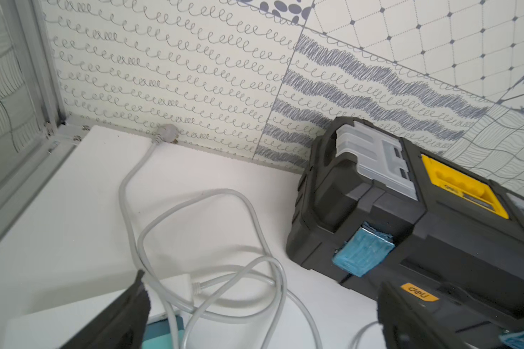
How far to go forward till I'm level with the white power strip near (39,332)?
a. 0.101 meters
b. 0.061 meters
b.
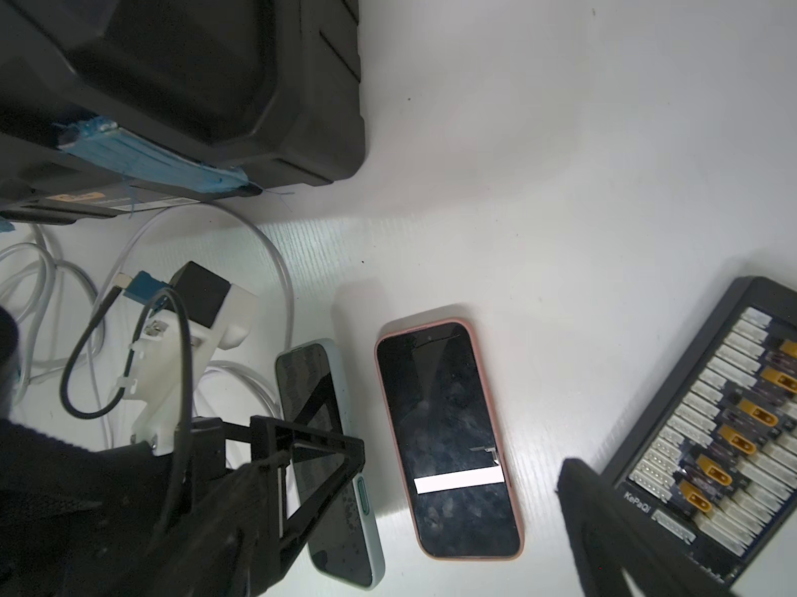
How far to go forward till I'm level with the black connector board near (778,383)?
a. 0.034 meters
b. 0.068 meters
b.
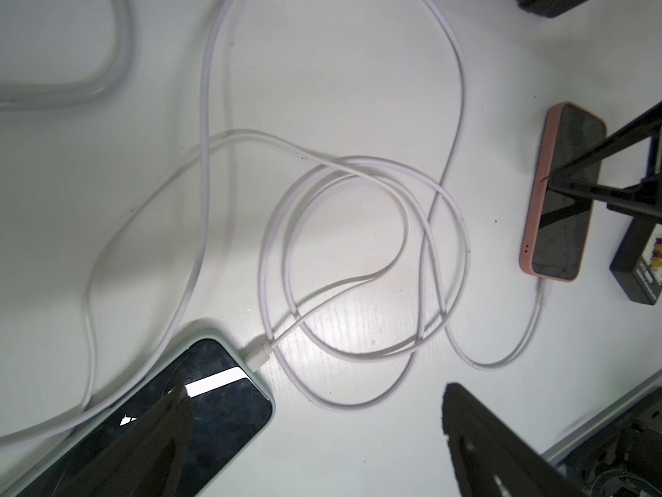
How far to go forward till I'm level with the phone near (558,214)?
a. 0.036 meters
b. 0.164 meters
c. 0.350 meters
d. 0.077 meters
b.
